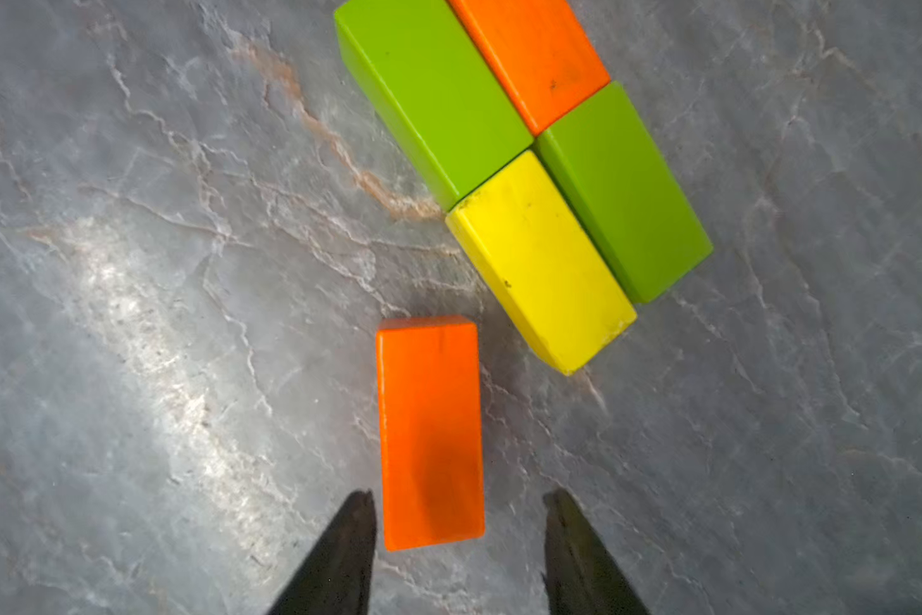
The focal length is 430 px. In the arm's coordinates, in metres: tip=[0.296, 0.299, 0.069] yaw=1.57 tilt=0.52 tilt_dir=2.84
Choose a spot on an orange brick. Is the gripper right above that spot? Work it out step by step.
Orange brick: pixel (429, 434)
Going straight down, the gripper lands at: (437, 467)
Gap right in the picture ≈ -0.002 m
Gap up in the picture ≈ 0.009 m
Picture right, in the arm's axes = (cos(yaw), sin(yaw)) = (cos(1.57), sin(1.57)) = (0.001, 1.000)
Picture up, in the arm's axes = (-sin(yaw), cos(yaw)) = (-1.000, 0.001)
Move = gap right * picture right + gap up * picture up = -0.002 * (0.001, 1.000) + 0.009 * (-1.000, 0.001) = (-0.009, -0.002) m
Target = tip + move = (0.296, 0.299) + (-0.009, -0.002) = (0.287, 0.297) m
Length of the move = sqrt((-0.009)^2 + (-0.002)^2) = 0.009 m
Lined up (within 0.02 m)? 0.009 < 0.02, so yes
